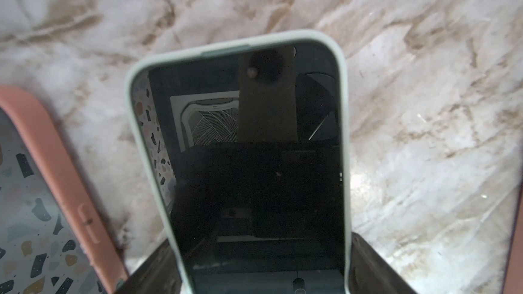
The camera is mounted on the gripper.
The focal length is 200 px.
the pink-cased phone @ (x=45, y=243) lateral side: left
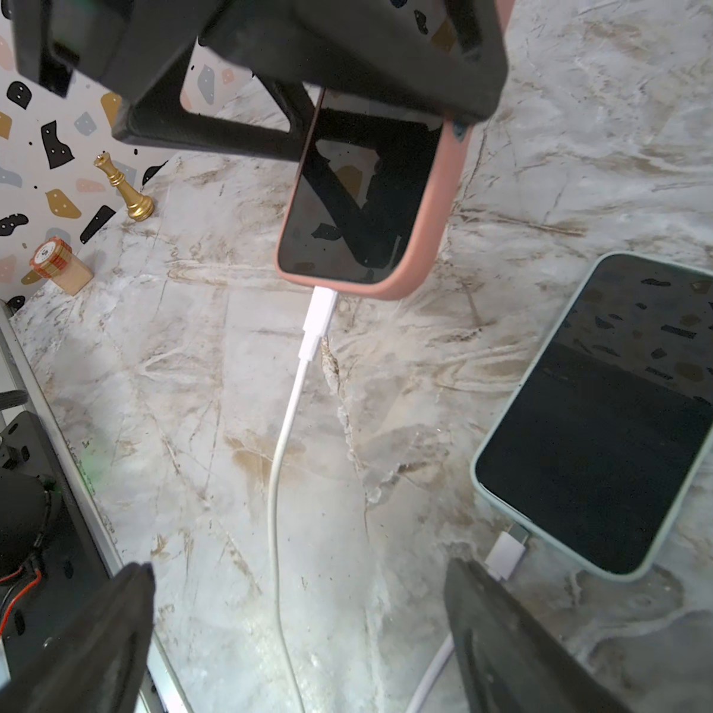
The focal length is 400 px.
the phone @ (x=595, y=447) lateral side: right
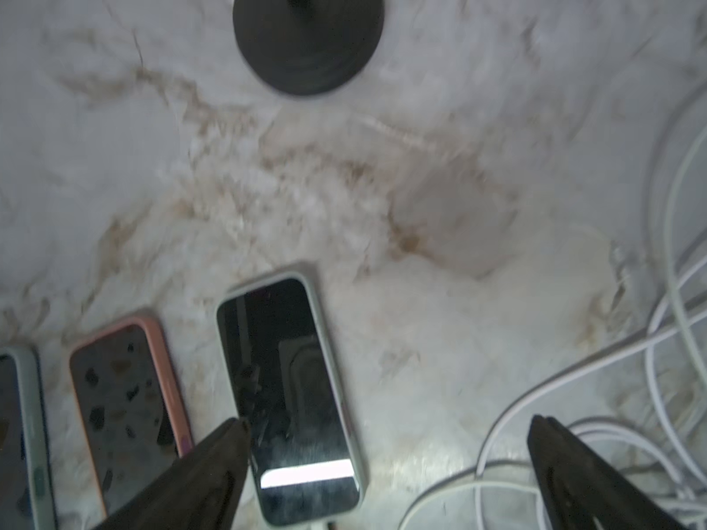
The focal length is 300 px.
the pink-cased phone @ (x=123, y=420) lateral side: left
